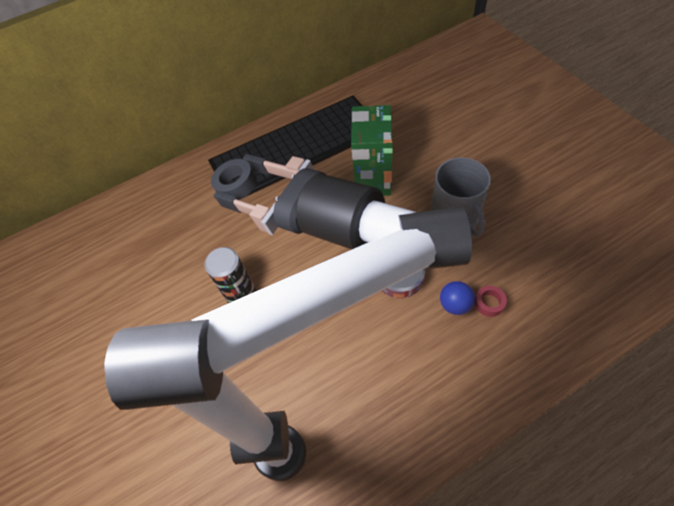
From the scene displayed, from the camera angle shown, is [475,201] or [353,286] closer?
[353,286]

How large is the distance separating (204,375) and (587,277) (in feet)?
2.306

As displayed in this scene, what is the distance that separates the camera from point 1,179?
0.896 meters

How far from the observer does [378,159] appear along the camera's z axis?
826mm

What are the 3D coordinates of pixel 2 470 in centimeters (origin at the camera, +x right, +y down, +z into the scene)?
(-51.0, 33.0, 70.6)

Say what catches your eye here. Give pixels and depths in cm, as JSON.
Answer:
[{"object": "ball", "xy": [457, 298], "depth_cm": 73.0}, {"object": "can", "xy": [228, 274], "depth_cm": 70.0}, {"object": "box", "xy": [372, 146], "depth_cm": 79.8}]

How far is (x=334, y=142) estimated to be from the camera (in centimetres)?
97.6

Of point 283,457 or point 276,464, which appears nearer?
point 283,457

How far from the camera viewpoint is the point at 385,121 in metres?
0.815

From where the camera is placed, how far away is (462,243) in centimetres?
42.2

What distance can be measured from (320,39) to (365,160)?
1.290ft

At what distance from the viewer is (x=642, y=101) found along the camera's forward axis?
6.953 feet

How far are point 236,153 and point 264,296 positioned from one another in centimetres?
69.7

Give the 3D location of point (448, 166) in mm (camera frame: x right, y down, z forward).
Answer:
(196, -152, 816)

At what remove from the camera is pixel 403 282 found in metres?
0.772

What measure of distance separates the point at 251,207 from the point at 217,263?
0.665 ft

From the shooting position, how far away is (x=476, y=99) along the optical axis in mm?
1029

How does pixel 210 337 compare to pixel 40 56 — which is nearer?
pixel 210 337
